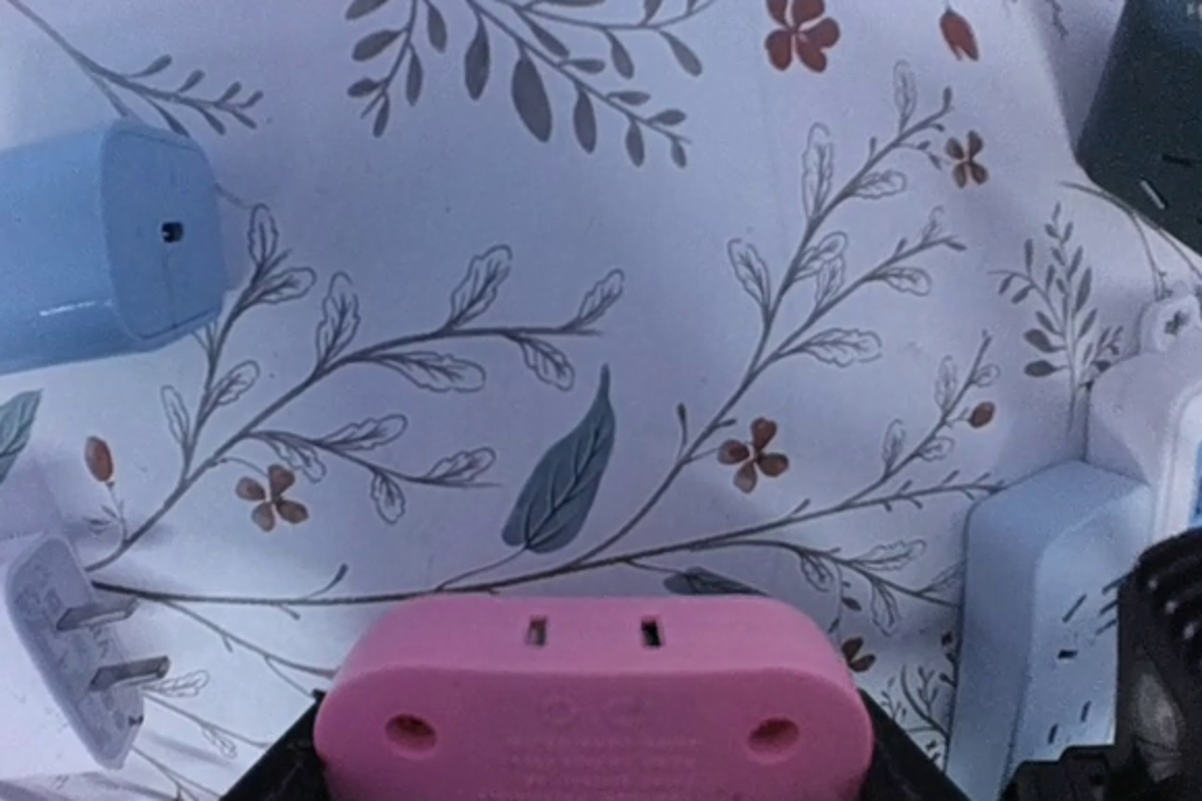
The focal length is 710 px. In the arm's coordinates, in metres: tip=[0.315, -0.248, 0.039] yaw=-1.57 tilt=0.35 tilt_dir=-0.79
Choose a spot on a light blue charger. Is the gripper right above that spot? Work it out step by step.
Light blue charger: pixel (77, 245)
Where the gripper would land: (592, 730)
Error right in the picture ≈ -0.056 m
Error up in the picture ≈ 0.071 m
Picture right, in the arm's axes = (cos(yaw), sin(yaw)) = (cos(-1.57), sin(-1.57)) = (0.001, -1.000)
Picture up, in the arm's axes = (-sin(yaw), cos(yaw)) = (1.000, 0.001)
Move = error right × picture right + error up × picture up = -0.056 × (0.001, -1.000) + 0.071 × (1.000, 0.001) = (0.071, 0.056) m
New position = tip + move = (0.315, -0.248) + (0.071, 0.056) = (0.386, -0.192) m
Distance to move = √(0.071² + 0.056²) = 0.090 m
Lined up (within 0.02 m)? 0.090 ≥ 0.02, so no
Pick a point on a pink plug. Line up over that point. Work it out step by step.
Pink plug: pixel (505, 739)
Where the gripper would land: (592, 730)
Error right in the picture ≈ -0.014 m
Error up in the picture ≈ 0.017 m
Picture right, in the arm's axes = (cos(yaw), sin(yaw)) = (cos(-1.57), sin(-1.57)) = (0.001, -1.000)
Picture up, in the arm's axes = (-sin(yaw), cos(yaw)) = (1.000, 0.001)
Move = error right × picture right + error up × picture up = -0.014 × (0.001, -1.000) + 0.017 × (1.000, 0.001) = (0.017, 0.014) m
New position = tip + move = (0.315, -0.248) + (0.017, 0.014) = (0.332, -0.234) m
Distance to move = √(0.017² + 0.014²) = 0.022 m
Lined up already (within 0.02 m)? 0.022 ≥ 0.02, so no
